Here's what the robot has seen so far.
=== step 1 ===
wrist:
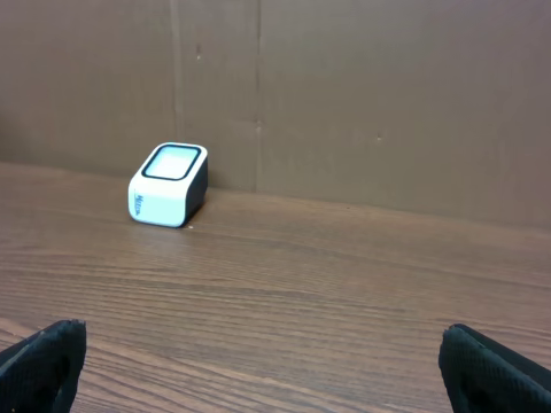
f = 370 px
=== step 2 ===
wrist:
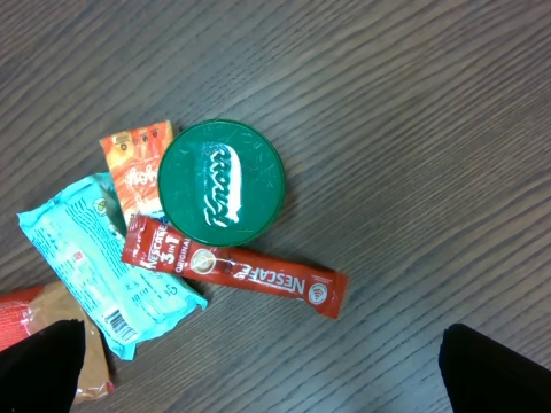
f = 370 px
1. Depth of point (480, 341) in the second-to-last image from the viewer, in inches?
About 3.2 in.
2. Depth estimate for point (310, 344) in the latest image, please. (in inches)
11.0 in.
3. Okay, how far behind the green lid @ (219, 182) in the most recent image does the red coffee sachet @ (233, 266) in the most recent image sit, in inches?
About 2.4 in.
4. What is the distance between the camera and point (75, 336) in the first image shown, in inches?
I'd estimate 3.5 in.
